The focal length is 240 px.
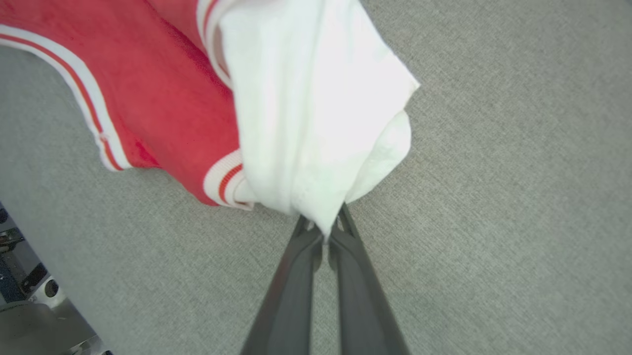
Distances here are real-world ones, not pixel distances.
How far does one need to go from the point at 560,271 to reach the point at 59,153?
310mm

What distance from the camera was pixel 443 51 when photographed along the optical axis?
149 mm

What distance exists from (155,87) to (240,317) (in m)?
0.136

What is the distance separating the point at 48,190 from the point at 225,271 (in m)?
0.122

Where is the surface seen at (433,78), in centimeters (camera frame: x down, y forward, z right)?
(-6.0, 14.7, 7.2)

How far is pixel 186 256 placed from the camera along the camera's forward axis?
0.137 metres

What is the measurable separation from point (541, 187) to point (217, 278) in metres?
0.196

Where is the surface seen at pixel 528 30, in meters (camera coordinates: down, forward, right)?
(-0.097, 0.154, 0.141)

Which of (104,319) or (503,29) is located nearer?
(104,319)

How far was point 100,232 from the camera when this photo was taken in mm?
139

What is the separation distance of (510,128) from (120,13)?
0.799 ft

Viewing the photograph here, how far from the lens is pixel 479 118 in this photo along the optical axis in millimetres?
143

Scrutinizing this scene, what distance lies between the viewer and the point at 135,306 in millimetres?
134

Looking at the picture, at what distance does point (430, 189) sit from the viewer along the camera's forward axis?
139 millimetres

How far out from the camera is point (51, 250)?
0.137 m

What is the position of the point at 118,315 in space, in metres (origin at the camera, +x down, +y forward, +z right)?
(0.079, 0.133, -0.112)

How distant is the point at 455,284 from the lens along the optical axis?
0.134m

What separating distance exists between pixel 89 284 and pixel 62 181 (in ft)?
0.212

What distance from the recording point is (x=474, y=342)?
0.131 metres
